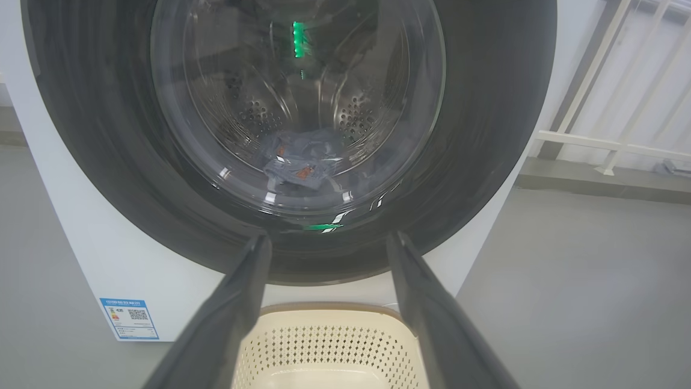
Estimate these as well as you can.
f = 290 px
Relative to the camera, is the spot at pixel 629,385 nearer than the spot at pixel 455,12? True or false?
false

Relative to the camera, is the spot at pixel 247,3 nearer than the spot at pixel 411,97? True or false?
true

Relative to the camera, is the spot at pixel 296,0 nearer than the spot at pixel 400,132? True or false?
true

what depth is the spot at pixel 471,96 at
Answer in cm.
30.6 cm

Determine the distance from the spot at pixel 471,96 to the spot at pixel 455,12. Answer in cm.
7.8 cm

